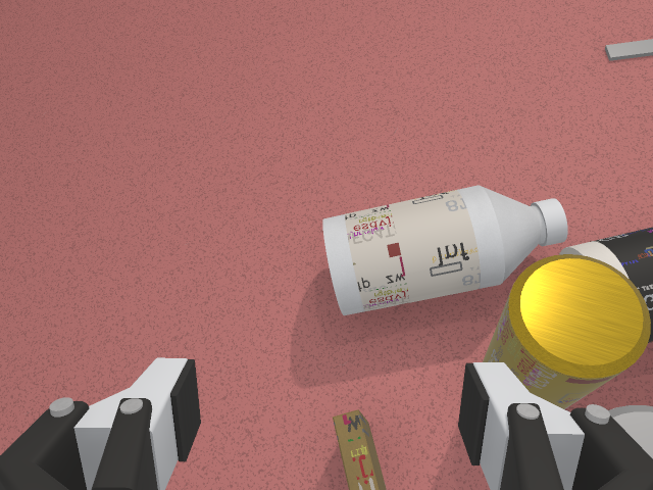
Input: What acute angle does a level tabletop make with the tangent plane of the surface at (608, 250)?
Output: 30°
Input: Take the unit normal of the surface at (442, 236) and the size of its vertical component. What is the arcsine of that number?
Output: 72°
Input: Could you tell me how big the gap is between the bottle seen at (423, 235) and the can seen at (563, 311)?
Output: 30 mm
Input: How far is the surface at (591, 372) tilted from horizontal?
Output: 45°
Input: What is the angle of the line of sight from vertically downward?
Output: 30°
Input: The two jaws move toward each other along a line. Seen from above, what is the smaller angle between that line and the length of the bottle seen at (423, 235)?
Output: 9°
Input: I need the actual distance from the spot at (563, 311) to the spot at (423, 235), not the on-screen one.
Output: 113 mm
